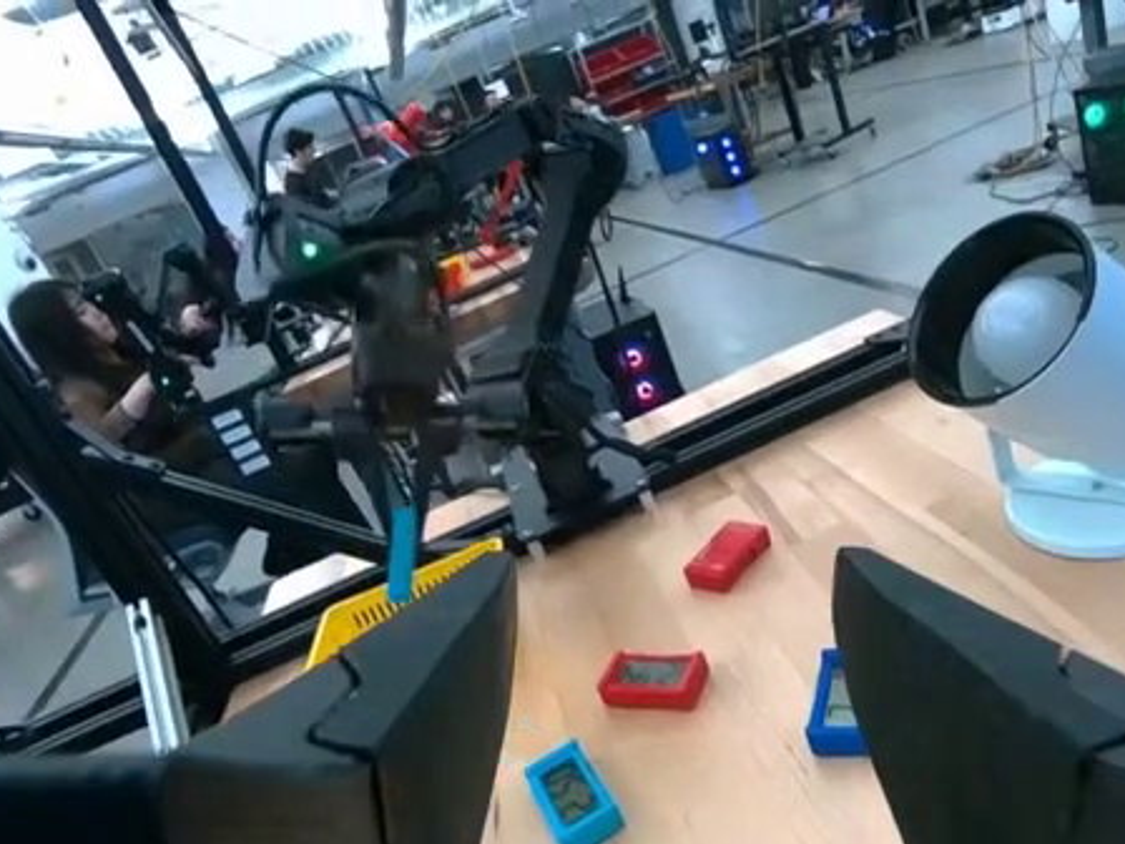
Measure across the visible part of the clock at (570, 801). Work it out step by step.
True size: about 3.5 cm
Edge pixels: (547, 816), (602, 781)
Size in the image = sqrt((602 - 547)^2 + (816 - 781)^2) = 65 px
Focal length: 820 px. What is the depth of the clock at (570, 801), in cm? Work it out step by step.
Distance from the camera = focal length * true size / size in the image = 820 * 3.5 / 65 = 44.2 cm
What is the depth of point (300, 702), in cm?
6.5
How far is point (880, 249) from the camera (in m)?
3.746
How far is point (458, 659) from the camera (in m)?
0.077
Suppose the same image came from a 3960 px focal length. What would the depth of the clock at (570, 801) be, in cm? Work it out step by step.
Distance from the camera = focal length * true size / size in the image = 3960 * 3.5 / 65 = 213.2 cm
